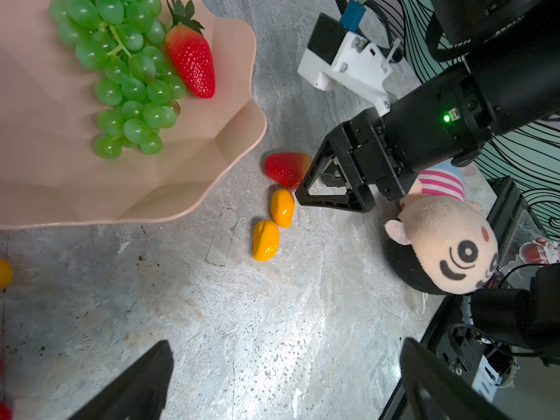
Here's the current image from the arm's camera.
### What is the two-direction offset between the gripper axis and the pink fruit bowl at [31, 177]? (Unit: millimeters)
left: 175 millimetres, then up: 35 millimetres

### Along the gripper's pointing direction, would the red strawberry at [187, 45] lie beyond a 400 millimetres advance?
no

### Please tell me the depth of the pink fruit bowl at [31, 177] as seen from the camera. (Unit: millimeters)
165 millimetres

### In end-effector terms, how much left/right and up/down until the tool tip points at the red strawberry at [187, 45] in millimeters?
left: 84 millimetres, then up: 117 millimetres

